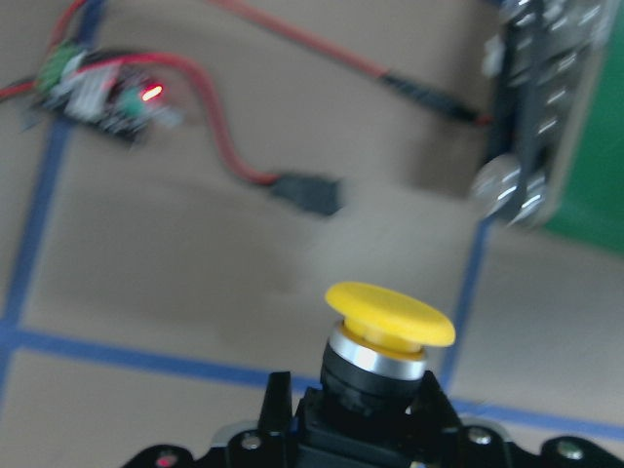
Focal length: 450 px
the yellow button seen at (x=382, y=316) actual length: 4.1 centimetres
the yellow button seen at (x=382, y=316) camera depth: 13.1 centimetres
